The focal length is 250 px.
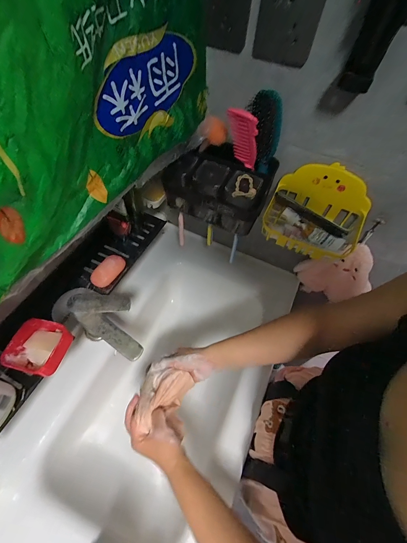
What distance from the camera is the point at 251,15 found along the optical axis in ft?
1.250

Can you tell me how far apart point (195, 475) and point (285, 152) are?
1.989 ft

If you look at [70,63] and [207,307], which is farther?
[207,307]

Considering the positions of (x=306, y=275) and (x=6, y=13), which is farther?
(x=306, y=275)

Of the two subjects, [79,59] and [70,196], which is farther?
[70,196]

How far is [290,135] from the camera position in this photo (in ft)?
1.596

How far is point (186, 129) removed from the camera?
15.70 inches

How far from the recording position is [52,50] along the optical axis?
0.621ft

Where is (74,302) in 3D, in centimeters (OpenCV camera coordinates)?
(-25.3, 6.1, 49.2)

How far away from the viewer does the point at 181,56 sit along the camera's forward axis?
32.8 centimetres

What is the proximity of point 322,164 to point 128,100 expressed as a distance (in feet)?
1.226

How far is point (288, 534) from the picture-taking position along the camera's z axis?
380 millimetres

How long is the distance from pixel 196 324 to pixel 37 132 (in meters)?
0.694

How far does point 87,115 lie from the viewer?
10.19 inches

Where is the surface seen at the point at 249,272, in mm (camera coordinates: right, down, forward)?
(143, 2, 782)

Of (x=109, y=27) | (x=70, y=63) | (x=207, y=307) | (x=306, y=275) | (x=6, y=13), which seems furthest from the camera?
(x=207, y=307)

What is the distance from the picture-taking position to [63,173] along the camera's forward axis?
0.832ft

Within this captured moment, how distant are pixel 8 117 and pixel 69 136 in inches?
2.87

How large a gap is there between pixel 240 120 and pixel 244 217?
0.582ft

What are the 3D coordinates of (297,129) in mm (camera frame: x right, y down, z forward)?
(179, -270, 476)

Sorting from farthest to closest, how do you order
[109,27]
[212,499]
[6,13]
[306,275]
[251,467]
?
[306,275] > [251,467] > [212,499] > [109,27] > [6,13]

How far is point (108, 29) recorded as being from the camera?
245 millimetres

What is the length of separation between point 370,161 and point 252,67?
267 millimetres
